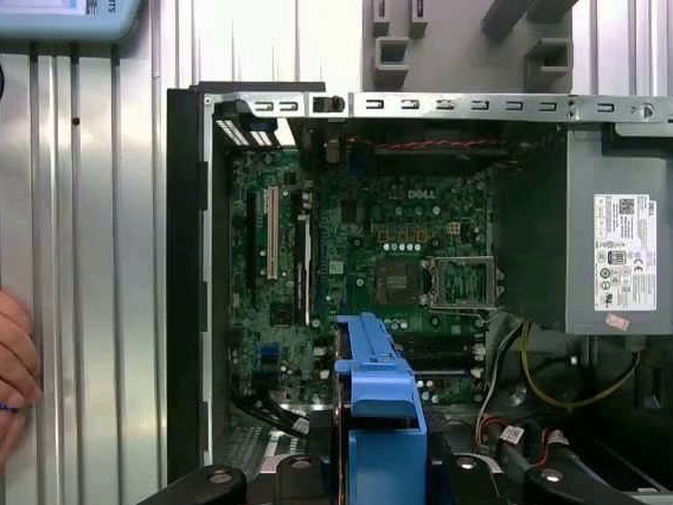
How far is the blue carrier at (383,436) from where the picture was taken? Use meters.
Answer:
approximately 0.127 meters
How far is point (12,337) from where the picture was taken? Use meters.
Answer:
approximately 0.437 meters
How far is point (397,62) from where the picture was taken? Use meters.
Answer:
approximately 0.445 meters
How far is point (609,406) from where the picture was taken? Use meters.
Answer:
approximately 0.406 meters
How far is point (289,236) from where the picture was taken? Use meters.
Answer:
approximately 0.443 meters
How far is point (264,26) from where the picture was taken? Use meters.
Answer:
approximately 0.466 meters
